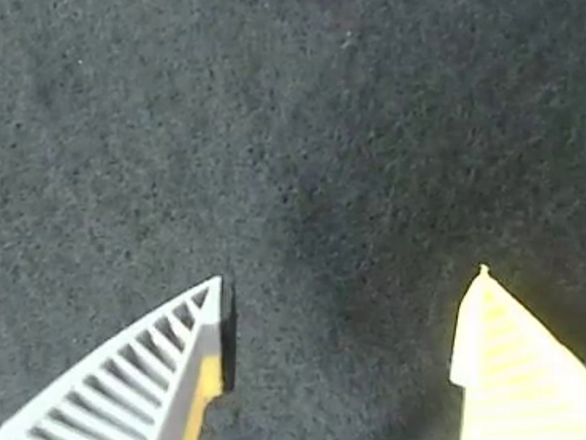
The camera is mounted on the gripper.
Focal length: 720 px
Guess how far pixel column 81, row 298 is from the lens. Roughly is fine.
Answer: Roughly 6 inches.
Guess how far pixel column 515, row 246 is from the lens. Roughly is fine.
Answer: Roughly 5 inches.
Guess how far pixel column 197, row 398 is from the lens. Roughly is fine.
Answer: Roughly 4 inches.
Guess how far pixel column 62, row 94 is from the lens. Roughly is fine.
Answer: Roughly 6 inches.
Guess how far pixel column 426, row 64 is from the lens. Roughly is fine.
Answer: Roughly 5 inches.
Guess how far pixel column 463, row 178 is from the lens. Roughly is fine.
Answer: Roughly 5 inches.
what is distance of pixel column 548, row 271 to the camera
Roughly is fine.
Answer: Roughly 5 inches.
